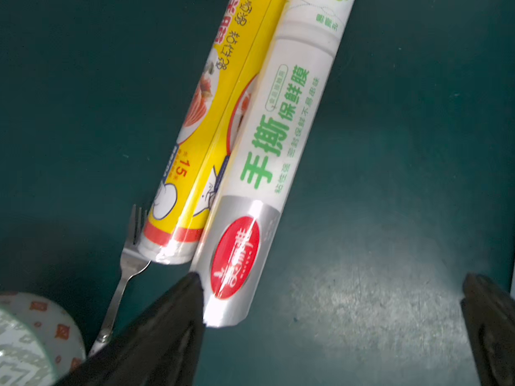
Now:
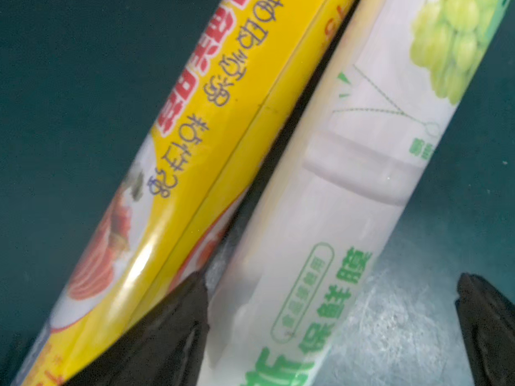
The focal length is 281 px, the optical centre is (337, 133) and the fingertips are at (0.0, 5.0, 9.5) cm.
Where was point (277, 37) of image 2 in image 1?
out of view
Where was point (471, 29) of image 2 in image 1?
out of view
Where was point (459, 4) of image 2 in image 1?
out of view
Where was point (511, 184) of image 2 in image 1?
[404, 58]
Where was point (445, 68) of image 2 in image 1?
out of view
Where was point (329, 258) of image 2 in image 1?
[286, 70]
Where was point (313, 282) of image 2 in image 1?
[280, 81]
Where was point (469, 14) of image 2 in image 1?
out of view
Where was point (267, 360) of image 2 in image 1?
[265, 120]
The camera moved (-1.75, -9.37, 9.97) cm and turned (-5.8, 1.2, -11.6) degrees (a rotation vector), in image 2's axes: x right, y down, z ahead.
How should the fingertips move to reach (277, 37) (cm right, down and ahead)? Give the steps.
Same point in image 1: out of view, so can't triangulate
Depth by eye ≈ 8.6 cm
Right of the camera ≈ -1.8 cm
Down from the camera ≈ -2.7 cm
From the fingertips = (right, down, depth) − fingertips = (-1.8, -2.7, 8.6) − (0.0, 5.0, 9.5) = (-1.8, -7.7, -0.9) cm
Between the fingers? no
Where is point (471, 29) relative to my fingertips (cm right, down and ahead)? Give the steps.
Same point in image 1: out of view, so can't triangulate
Depth by eye ≈ 8.4 cm
Right of the camera ≈ 4.0 cm
Down from the camera ≈ -2.9 cm
From the fingertips = (right, down, depth) − fingertips = (4.0, -2.9, 8.4) − (0.0, 5.0, 9.5) = (4.0, -7.9, -1.1) cm
Between the fingers? no
